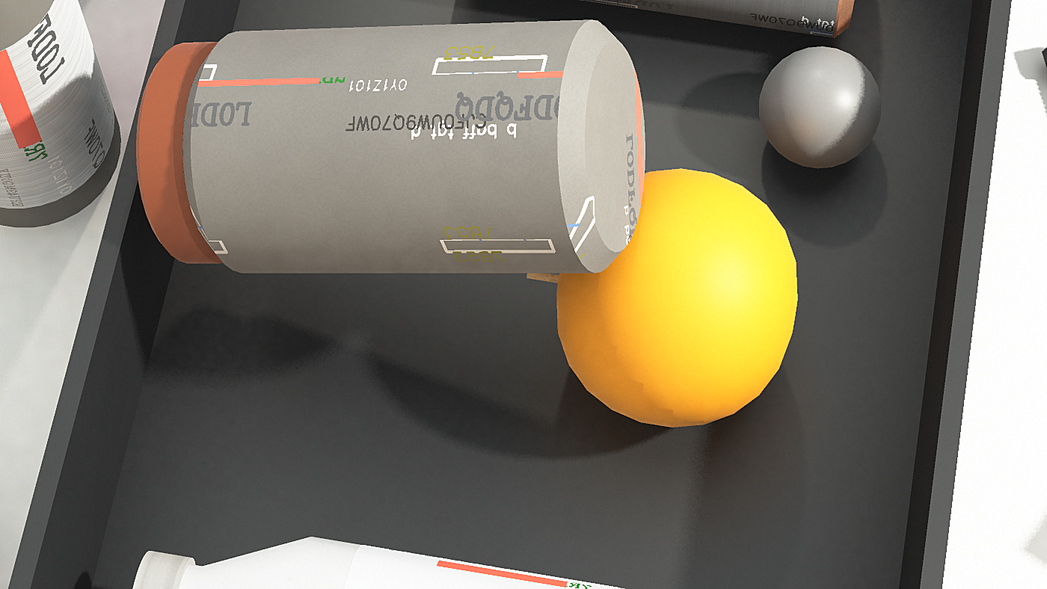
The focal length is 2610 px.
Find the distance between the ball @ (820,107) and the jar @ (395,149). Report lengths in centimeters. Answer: 16.8
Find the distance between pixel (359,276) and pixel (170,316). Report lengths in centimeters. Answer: 6.3
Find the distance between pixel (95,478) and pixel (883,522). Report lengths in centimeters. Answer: 24.5
